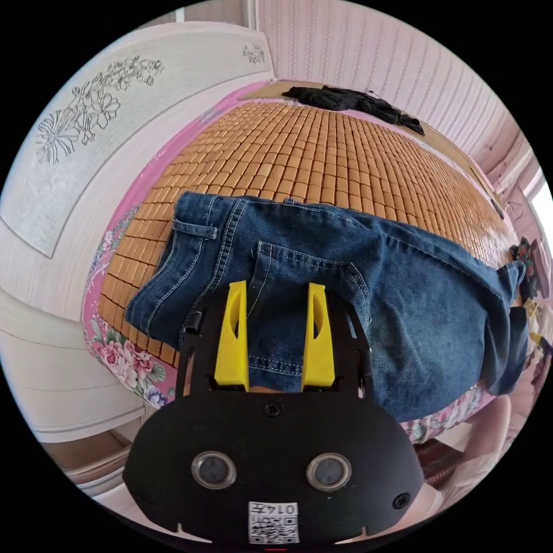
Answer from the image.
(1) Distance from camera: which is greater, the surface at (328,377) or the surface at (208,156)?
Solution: surface at (208,156)
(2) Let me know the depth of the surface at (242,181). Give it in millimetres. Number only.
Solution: 225
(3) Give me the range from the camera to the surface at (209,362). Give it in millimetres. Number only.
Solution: 66
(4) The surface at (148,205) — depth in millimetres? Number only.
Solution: 224
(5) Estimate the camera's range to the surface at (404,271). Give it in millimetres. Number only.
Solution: 166
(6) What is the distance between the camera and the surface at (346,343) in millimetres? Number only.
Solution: 77
